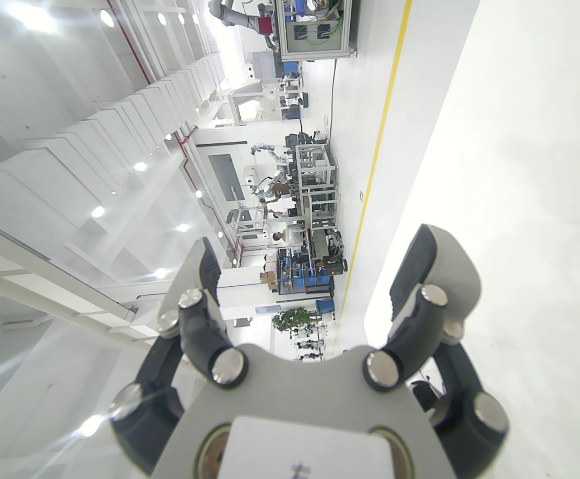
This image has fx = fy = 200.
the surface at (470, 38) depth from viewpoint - 0.8 ft.
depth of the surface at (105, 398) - 12.7 ft.
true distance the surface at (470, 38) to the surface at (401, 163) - 5.4 ft.
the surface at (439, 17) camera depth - 3.8 ft.
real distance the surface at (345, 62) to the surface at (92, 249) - 17.4 ft.
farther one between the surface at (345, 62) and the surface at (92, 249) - The surface at (92, 249).
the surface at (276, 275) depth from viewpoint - 19.2 ft.
